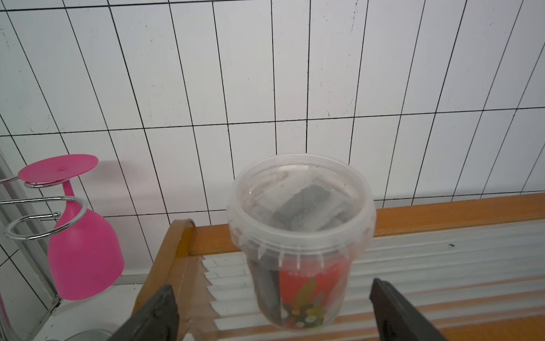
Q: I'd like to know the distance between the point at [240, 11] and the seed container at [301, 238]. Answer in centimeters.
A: 31.4 centimetres
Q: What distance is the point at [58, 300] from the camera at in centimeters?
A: 49.9 centimetres
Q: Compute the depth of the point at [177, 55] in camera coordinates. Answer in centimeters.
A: 32.9 centimetres
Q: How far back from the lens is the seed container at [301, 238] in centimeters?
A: 9.0 centimetres
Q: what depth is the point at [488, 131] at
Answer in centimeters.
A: 40.1 centimetres
